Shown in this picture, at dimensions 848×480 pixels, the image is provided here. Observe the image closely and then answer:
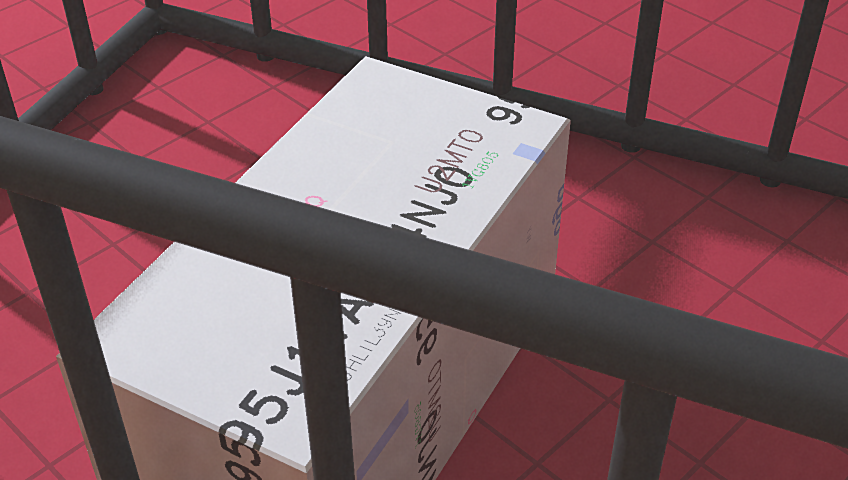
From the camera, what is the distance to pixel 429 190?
287mm

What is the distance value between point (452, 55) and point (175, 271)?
21.7 cm

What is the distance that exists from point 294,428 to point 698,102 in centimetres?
25.3

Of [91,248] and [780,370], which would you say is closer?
[780,370]

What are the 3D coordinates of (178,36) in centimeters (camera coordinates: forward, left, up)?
(46.6, 9.9, 8.2)

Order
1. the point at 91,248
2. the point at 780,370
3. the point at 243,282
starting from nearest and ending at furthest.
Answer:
the point at 780,370 < the point at 243,282 < the point at 91,248

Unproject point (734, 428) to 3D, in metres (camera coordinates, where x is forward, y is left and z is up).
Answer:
(0.319, -0.086, -0.052)

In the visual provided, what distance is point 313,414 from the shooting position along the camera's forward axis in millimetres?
182

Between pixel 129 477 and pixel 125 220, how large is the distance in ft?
0.262

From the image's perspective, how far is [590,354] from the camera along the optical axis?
0.145 metres

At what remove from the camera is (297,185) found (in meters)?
0.289

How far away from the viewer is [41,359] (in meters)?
0.339

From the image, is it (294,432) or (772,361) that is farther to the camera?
(294,432)

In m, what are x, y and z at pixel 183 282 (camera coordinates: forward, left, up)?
(0.263, 0.055, -0.010)

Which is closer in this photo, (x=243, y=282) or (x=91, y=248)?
(x=243, y=282)

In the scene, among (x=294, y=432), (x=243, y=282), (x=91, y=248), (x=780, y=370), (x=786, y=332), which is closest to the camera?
(x=780, y=370)

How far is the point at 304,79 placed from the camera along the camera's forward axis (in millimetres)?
444

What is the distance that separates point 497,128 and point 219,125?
0.495 ft

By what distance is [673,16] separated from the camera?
1.560 ft

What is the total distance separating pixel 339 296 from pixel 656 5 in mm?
236

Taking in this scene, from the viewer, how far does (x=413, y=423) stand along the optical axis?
0.274m

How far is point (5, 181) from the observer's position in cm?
17.1

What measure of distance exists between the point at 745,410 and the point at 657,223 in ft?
0.808
